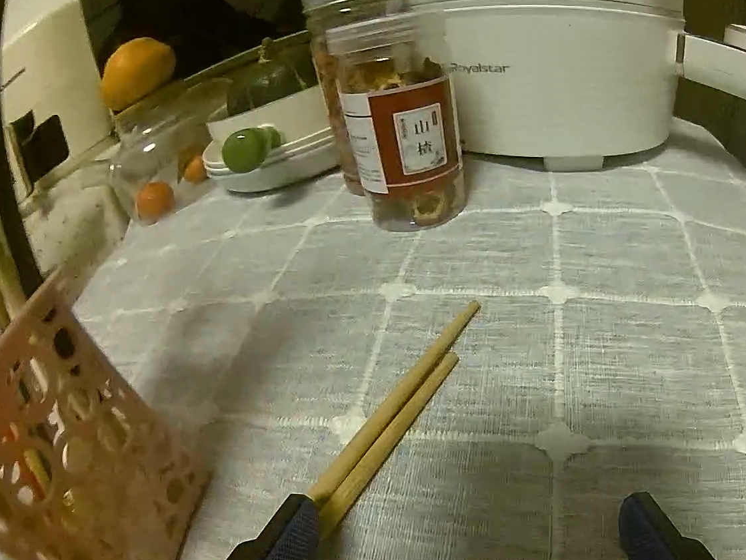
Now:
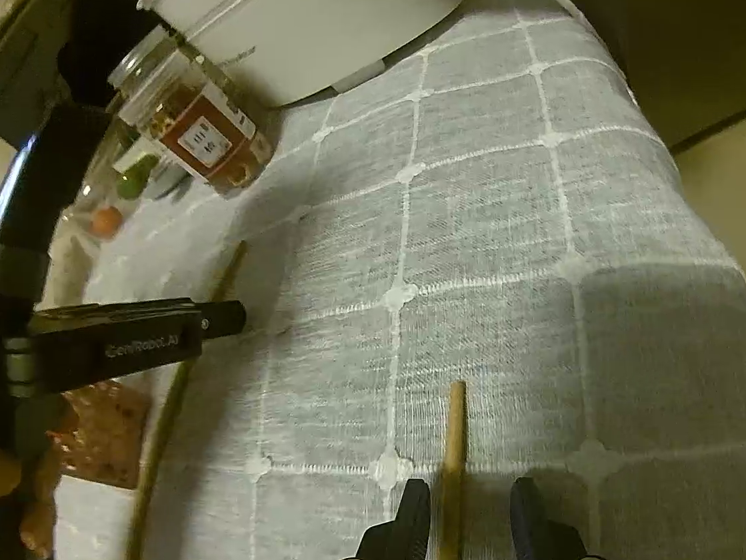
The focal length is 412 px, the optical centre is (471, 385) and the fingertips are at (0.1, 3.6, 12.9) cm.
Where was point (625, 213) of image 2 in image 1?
out of view
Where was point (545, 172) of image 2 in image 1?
out of view
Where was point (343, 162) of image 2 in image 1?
[603, 253]
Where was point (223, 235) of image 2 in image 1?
[396, 273]
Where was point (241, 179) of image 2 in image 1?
[427, 212]
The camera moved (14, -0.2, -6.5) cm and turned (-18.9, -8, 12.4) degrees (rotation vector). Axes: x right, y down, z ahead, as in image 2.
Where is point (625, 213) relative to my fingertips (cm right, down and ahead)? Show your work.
Same point in image 1: out of view, so can't triangulate
Depth by eye ~ 14.0 cm
Right of the camera ~ 5.9 cm
Down from the camera ~ -6.6 cm
Offset = (right, down, depth) - fingertips = (5.9, -6.6, 14.0) - (0.1, 3.6, 12.9) = (5.8, -10.2, 1.1) cm
Is that point where the fingertips would close? no
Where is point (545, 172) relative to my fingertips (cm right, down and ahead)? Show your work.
Same point in image 1: out of view, so can't triangulate
Depth by eye ~ 15.6 cm
Right of the camera ~ 3.1 cm
Down from the camera ~ -9.1 cm
Offset = (right, down, depth) - fingertips = (3.1, -9.1, 15.6) - (0.1, 3.6, 12.9) = (3.0, -12.7, 2.7) cm
Is that point where the fingertips would close? no
